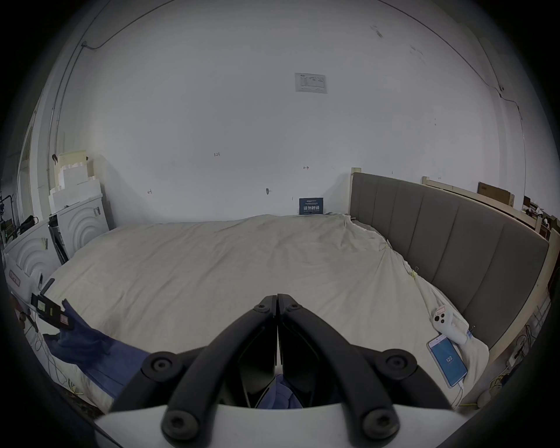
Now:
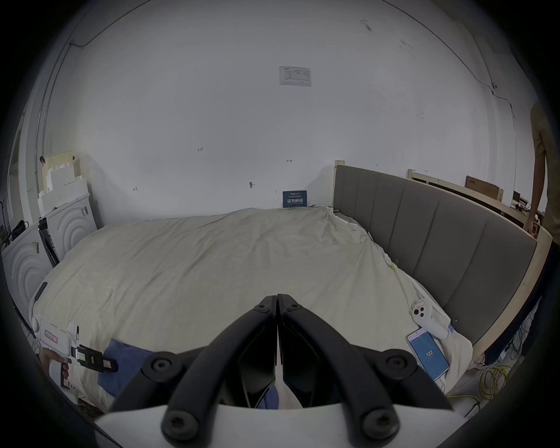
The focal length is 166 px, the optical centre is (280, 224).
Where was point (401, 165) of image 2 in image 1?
[415, 172]
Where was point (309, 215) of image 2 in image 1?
[326, 223]
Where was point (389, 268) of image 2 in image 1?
[409, 275]
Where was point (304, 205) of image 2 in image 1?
[321, 212]
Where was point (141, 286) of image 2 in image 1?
[154, 289]
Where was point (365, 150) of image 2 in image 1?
[380, 158]
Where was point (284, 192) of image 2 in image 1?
[301, 199]
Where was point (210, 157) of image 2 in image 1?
[226, 162]
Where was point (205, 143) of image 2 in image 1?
[221, 148]
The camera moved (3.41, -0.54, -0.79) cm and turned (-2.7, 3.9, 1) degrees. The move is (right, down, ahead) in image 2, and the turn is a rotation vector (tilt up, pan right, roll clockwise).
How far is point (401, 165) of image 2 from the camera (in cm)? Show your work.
In image 1: (415, 172)
Lens distortion: too large to triangulate
Estimated depth: about 118.3 cm
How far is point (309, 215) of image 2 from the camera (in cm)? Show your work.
In image 1: (326, 223)
Lens distortion: small
With the camera's turn undone = (326, 223) rotated by (2.7, -3.9, -1) degrees = (314, 215)
Parallax in x = 314 - 309 = 5 px, too small to triangulate
Estimated depth: about 97.2 cm
